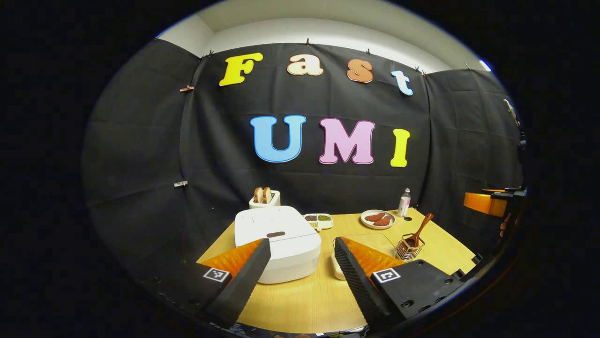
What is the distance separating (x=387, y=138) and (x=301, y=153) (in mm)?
557

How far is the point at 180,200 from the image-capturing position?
0.724 meters

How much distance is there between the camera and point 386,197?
86.1 cm

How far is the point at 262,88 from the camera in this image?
79.1 cm

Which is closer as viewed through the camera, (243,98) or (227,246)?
(227,246)

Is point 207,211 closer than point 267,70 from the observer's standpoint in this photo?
No

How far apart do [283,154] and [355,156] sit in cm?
42.8

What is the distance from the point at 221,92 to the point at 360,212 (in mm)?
1315

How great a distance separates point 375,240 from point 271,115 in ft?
3.104

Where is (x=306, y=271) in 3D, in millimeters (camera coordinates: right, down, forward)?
(19, 333, 346)

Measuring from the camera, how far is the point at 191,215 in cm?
79.5

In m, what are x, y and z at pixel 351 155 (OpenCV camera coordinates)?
(0.307, -0.108, 0.849)

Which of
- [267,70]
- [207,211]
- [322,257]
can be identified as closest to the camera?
[322,257]

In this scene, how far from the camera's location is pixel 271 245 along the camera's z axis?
0.330 meters

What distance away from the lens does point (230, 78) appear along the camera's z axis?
75.6 cm

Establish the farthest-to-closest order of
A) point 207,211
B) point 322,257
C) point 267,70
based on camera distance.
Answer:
point 207,211 → point 267,70 → point 322,257

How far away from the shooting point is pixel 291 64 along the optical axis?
74.6cm

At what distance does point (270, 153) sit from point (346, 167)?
45.9cm

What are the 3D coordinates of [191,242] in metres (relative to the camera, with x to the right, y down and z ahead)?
(-0.761, 0.572, 0.727)

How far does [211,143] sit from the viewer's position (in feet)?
2.708

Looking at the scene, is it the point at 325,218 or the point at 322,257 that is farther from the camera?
the point at 325,218

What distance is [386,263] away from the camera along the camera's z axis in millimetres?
77

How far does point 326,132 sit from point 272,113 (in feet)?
1.136
